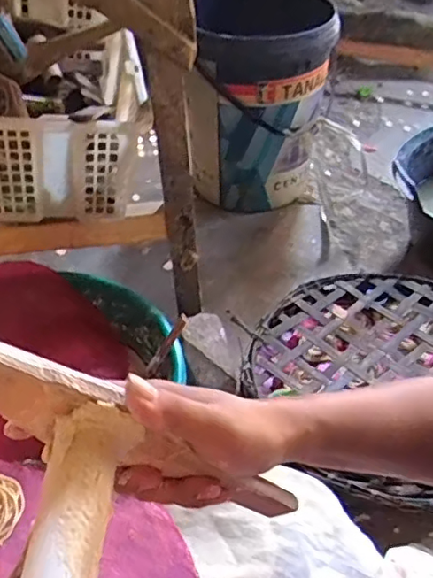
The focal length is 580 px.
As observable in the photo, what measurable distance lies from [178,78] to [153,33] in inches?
2.44

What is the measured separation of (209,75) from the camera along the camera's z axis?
3.874ft

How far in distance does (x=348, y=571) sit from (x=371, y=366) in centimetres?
38.5

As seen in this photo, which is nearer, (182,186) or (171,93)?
(171,93)

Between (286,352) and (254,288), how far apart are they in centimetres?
22.9

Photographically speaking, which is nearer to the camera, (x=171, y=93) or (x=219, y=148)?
(x=171, y=93)

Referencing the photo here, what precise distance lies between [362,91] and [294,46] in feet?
2.375

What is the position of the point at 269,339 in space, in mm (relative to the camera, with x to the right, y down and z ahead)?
(89, 86, 968)

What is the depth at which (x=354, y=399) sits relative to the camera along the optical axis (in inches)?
15.05

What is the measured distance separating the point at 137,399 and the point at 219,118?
40.91 inches

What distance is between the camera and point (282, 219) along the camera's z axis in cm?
133.1

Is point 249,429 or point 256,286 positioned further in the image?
point 256,286

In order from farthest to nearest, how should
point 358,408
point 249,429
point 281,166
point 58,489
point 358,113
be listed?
point 358,113 → point 281,166 → point 358,408 → point 249,429 → point 58,489

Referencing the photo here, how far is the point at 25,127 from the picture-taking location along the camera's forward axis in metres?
0.724

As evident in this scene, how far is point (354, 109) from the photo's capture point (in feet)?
5.671

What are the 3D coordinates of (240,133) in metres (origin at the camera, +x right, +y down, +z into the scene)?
(0.048, -0.311, 1.206)

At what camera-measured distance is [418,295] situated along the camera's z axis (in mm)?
1030

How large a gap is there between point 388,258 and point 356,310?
29.2cm

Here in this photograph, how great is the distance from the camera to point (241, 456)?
0.300 m

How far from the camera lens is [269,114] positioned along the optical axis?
1.181 m

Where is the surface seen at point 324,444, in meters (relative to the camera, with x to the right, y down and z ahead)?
(0.068, 0.098, 0.357)

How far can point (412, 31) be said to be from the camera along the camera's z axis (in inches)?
74.24

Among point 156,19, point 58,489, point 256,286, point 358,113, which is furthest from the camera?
point 358,113
